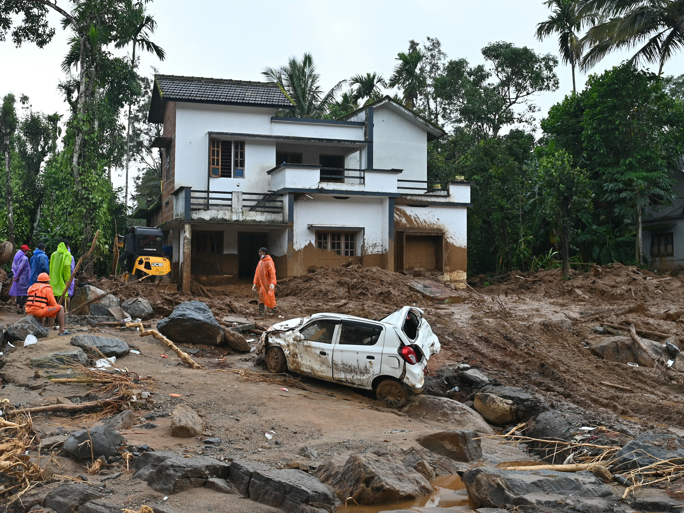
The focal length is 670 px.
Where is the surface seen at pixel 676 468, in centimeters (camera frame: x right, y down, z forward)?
(382, 244, 829)

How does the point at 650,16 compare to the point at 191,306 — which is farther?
the point at 650,16

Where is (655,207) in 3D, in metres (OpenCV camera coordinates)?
(13.01, -2.09, 29.68)

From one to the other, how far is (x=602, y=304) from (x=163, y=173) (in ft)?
60.4

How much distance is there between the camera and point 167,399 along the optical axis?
950 cm

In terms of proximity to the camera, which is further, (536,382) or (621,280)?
(621,280)

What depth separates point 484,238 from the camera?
31556 millimetres

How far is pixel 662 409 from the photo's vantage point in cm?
1187

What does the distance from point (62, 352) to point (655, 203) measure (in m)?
25.3

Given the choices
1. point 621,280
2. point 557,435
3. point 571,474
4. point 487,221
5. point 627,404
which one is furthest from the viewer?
point 487,221

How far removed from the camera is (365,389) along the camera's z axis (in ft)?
36.9

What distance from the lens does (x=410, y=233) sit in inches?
1018

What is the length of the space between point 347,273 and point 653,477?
1441 cm

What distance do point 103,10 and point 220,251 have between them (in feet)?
33.3

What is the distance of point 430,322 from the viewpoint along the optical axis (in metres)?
16.7

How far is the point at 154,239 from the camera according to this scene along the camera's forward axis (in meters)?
25.1

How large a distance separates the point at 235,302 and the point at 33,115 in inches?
1218

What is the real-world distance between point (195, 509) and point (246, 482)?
681mm

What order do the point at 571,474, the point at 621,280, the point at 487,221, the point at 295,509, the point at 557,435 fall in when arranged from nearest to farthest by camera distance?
the point at 295,509, the point at 571,474, the point at 557,435, the point at 621,280, the point at 487,221

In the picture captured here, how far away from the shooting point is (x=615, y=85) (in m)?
28.7

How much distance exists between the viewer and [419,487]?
24.1ft

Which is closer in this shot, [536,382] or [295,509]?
[295,509]

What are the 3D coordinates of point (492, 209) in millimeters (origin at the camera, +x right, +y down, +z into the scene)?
(6536, -2074, 30379)
